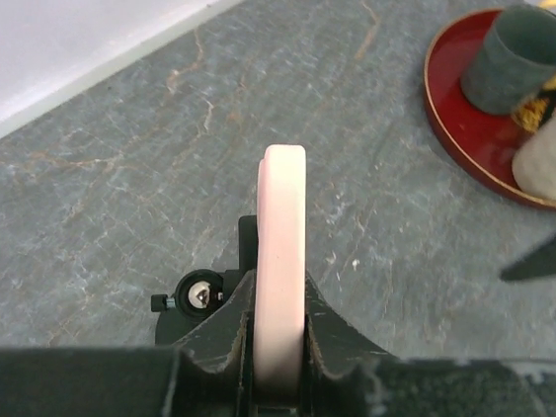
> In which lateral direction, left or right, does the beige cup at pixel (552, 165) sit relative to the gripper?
From what I can see, right.
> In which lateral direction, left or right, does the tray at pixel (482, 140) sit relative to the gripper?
From what I can see, right.
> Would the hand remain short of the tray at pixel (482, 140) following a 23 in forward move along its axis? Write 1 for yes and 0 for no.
0
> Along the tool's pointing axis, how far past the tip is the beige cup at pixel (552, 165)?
About 21.4 cm.
